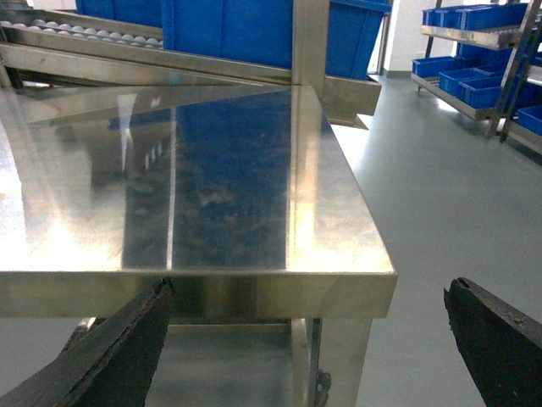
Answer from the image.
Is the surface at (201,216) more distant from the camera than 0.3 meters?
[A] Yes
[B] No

B

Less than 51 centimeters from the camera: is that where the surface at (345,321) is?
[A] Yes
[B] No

A

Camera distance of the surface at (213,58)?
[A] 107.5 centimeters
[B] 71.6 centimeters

B

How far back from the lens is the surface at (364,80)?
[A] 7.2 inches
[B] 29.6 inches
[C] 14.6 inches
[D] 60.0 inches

B

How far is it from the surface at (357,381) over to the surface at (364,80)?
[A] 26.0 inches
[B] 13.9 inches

A

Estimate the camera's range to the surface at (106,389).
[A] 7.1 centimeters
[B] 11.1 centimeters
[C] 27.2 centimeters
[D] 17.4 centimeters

A

